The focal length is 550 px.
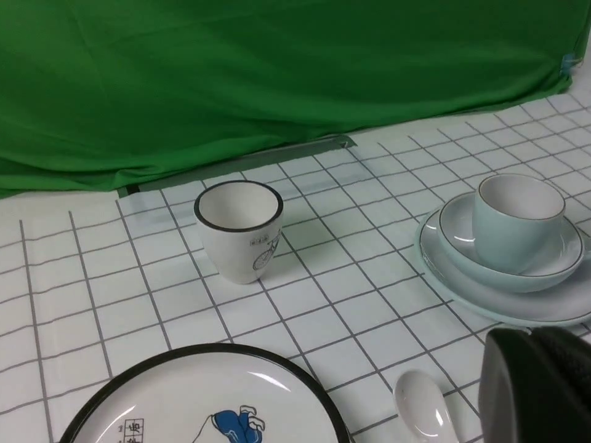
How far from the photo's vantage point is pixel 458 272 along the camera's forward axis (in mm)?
509

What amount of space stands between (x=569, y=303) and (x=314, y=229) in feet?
0.82

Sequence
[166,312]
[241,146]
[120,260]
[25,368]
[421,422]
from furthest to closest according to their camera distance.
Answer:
[241,146] > [120,260] > [166,312] > [25,368] > [421,422]

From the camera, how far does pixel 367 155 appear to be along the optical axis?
70.3 cm

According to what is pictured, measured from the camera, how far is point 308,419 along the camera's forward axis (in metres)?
0.39

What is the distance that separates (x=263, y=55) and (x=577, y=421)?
23.83 inches

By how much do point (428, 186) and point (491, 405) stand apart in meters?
0.56

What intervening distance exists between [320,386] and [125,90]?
38.6 cm

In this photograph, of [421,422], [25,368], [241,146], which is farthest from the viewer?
[241,146]

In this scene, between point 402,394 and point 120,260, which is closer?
point 402,394

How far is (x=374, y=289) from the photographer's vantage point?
0.51 m

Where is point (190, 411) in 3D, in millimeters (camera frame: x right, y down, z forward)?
(-75, 137, 401)

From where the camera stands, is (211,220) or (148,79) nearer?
(211,220)

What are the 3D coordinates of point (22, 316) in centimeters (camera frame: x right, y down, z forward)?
(-23.2, 8.1, 48.2)

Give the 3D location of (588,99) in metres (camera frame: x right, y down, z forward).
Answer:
(0.451, -0.188, 0.848)

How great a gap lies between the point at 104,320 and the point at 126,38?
288mm

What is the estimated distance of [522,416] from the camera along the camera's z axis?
84 millimetres

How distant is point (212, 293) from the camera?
1.656ft

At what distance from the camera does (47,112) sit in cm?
58.9

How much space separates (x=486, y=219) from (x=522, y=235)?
32 millimetres

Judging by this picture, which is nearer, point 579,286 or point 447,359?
point 447,359

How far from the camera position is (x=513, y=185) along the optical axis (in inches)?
19.79

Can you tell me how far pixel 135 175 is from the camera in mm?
637
